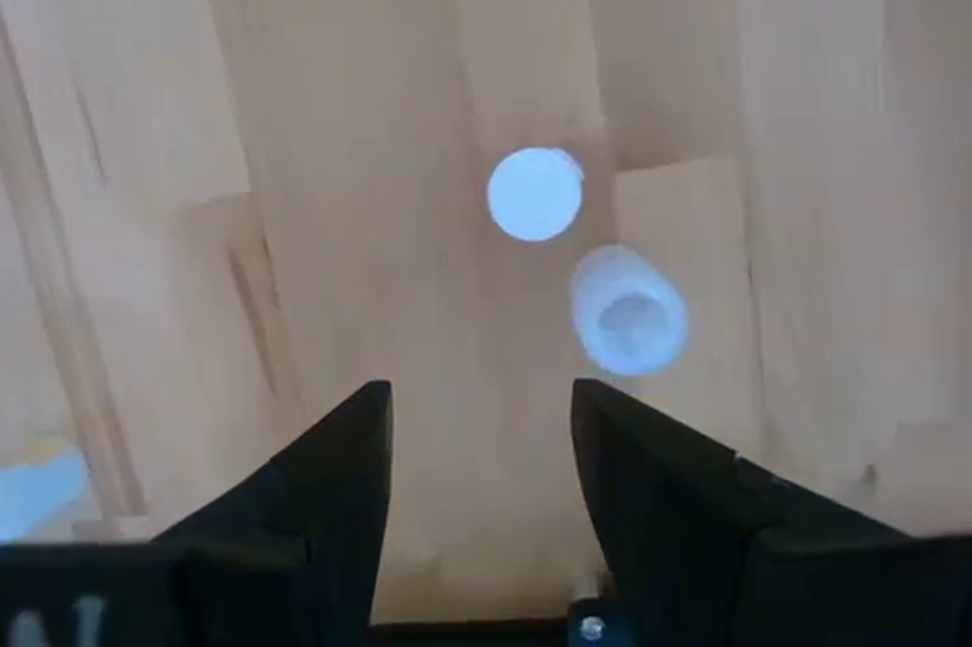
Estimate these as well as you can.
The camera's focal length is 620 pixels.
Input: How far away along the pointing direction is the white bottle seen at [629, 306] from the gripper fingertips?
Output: 2.6 inches.
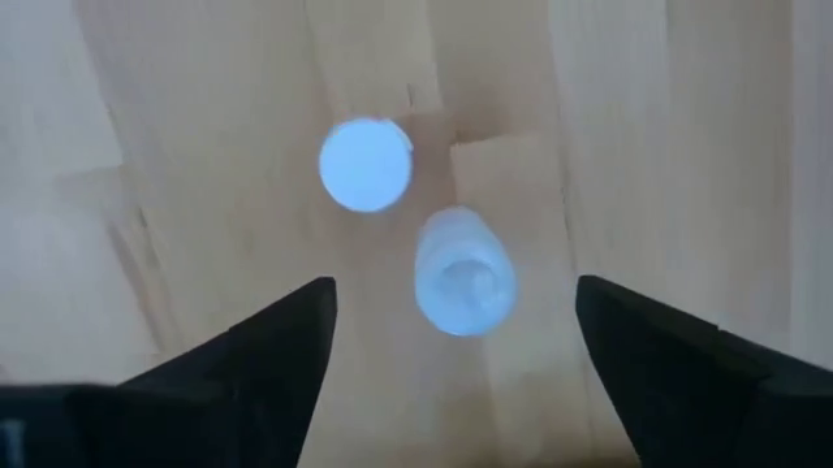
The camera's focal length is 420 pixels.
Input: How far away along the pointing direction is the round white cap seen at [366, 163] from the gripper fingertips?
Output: 0.9 inches.
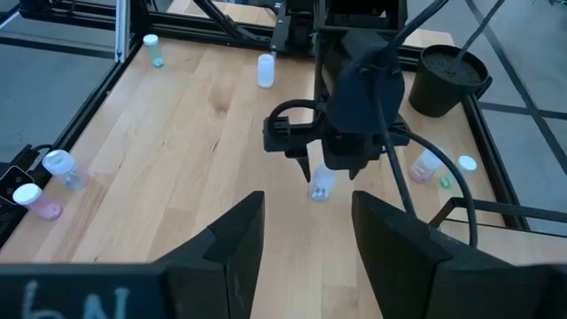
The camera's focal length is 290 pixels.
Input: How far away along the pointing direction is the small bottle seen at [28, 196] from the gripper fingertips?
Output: 8.5 inches.
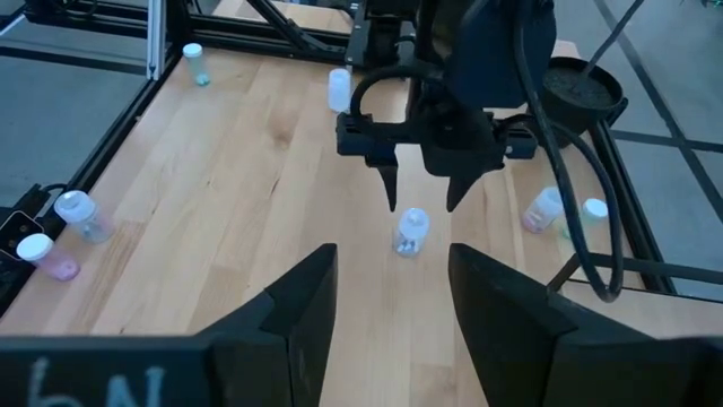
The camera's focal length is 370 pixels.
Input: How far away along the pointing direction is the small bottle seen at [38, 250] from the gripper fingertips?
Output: 8.5 inches.
